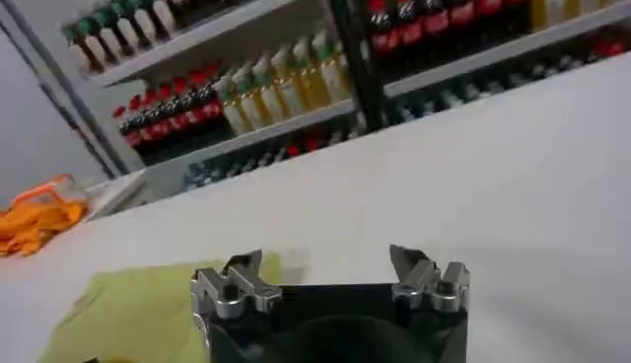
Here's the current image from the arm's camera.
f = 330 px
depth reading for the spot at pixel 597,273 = 22 centimeters
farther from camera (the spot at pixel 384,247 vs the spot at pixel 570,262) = the spot at pixel 384,247
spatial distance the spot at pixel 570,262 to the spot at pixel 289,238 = 27 centimeters
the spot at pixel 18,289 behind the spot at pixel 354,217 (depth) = 19 centimeters
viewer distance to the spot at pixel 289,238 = 39 centimeters
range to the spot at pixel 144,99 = 124 centimeters
